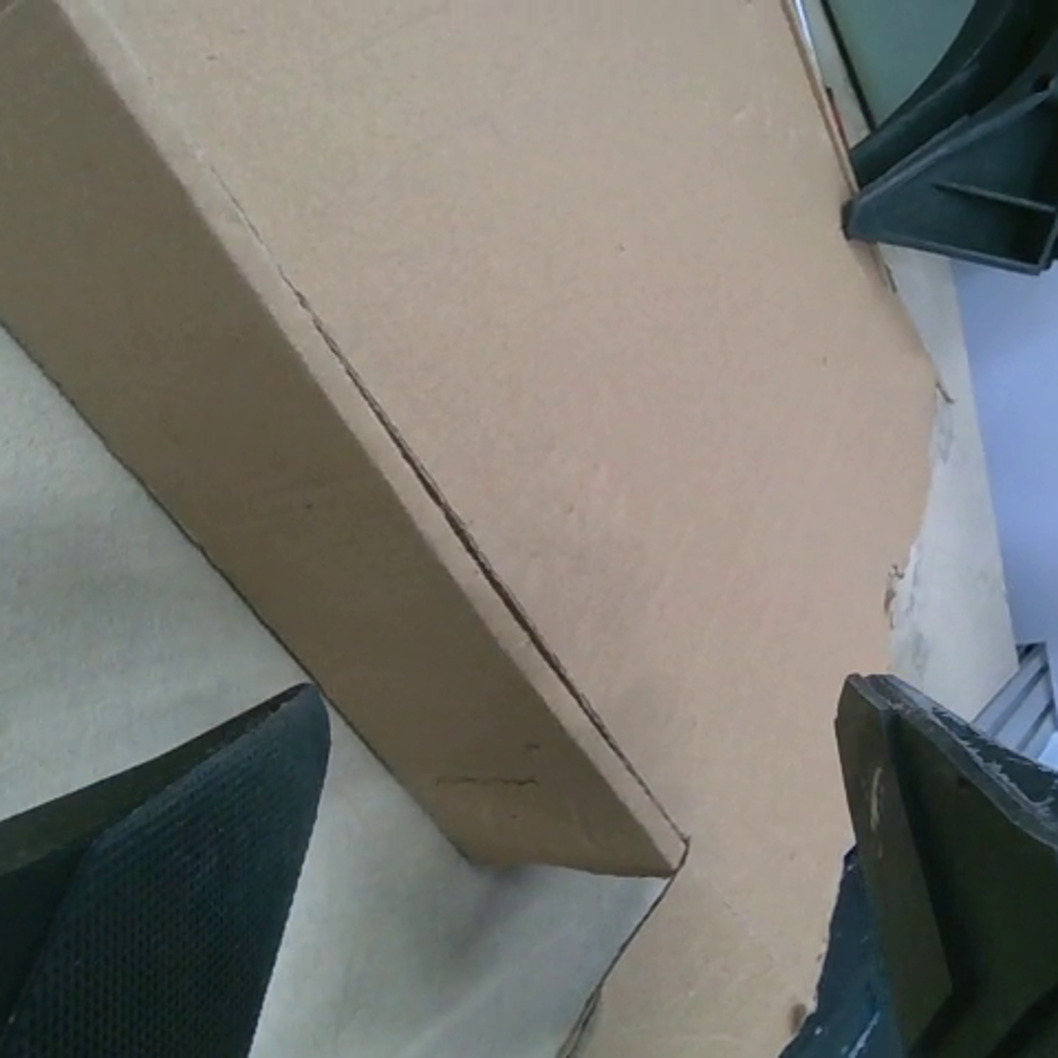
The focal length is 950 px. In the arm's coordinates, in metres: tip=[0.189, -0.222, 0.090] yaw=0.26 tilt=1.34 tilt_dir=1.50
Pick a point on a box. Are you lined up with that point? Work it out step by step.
Box: pixel (422, 270)
Spot straight below the gripper: (509, 702)
Gap right in the picture ~ -0.028 m
Gap up in the picture ~ 0.069 m
Picture right, in the arm's axes = (cos(yaw), sin(yaw)) = (cos(0.26), sin(0.26)) = (0.966, 0.257)
Picture up, in the arm's axes = (-sin(yaw), cos(yaw)) = (-0.257, 0.966)
Move = gap right * picture right + gap up * picture up = -0.028 * (0.966, 0.257) + 0.069 * (-0.257, 0.966) = (-0.045, 0.059) m
Target = tip + move = (0.189, -0.222) + (-0.045, 0.059) = (0.144, -0.163) m
Distance to move = sqrt((-0.045)**2 + 0.059**2) = 0.074 m
Lined up (within 0.02 m)? 0.074 >= 0.02, so no
